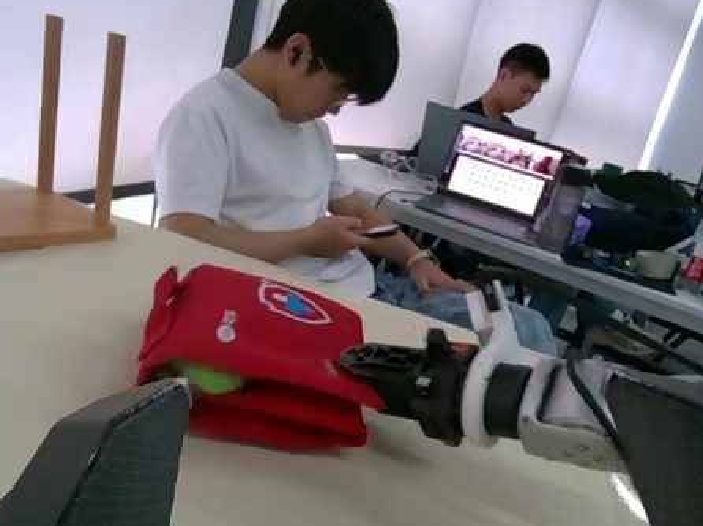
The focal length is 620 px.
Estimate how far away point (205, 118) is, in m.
0.929
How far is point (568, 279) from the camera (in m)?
1.227
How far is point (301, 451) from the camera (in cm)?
39.5
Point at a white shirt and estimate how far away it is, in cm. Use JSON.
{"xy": [240, 167], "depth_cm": 96.9}
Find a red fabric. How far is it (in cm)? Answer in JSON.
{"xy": [279, 334], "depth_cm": 41.8}
